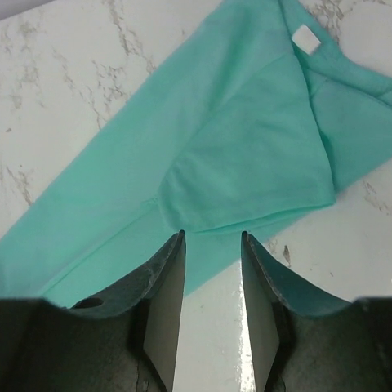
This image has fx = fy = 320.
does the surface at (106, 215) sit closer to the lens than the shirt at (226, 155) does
No
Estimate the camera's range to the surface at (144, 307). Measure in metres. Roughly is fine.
0.07 metres
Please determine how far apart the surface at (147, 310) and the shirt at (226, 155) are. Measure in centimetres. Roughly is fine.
25 centimetres
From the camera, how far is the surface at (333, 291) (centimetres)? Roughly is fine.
26 centimetres
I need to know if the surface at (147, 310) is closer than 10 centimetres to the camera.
Yes
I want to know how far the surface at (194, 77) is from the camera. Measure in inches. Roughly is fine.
13 inches
